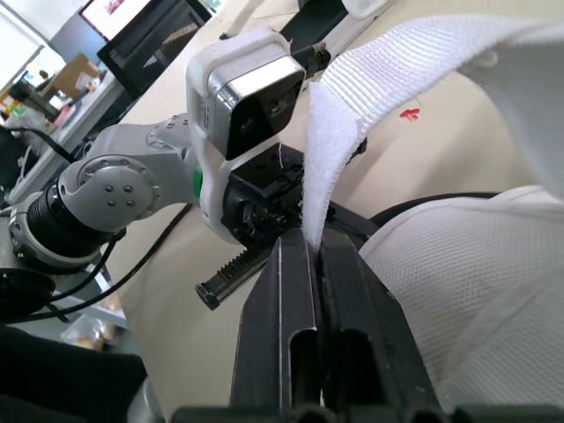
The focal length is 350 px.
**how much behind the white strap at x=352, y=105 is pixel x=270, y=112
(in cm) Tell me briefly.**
About 8.0 cm.

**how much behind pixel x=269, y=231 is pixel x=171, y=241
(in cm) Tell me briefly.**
About 14.4 cm.

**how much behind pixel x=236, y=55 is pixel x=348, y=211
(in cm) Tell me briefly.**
About 2.8 cm.

